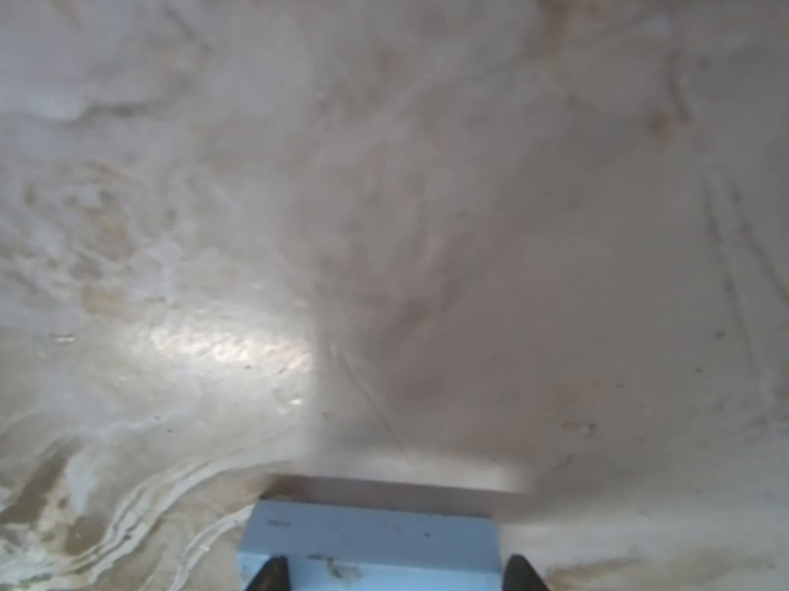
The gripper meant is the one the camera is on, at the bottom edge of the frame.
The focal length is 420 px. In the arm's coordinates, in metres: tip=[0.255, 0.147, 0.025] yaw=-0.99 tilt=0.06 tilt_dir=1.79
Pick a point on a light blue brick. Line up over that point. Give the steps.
Light blue brick: at (396, 577)
Where the gripper would land: (400, 579)
Gap right in the picture: about -0.001 m
Gap up in the picture: about 0.000 m
Picture right, in the arm's axes = (cos(yaw), sin(yaw)) = (cos(-0.99), sin(-0.99)) = (0.549, -0.836)
Picture up, in the arm's axes = (-sin(yaw), cos(yaw)) = (0.836, 0.549)
Move = gap right * picture right + gap up * picture up = -0.001 * (0.549, -0.836) + 0.000 * (0.836, 0.549) = (-0.001, 0.001) m
Target = tip + move = (0.255, 0.147) + (-0.001, 0.001) = (0.254, 0.148) m
Length of the move = sqrt((-0.001)^2 + 0.001^2) = 0.001 m
Lined up already (within 0.02 m)? 0.001 < 0.02, so yes
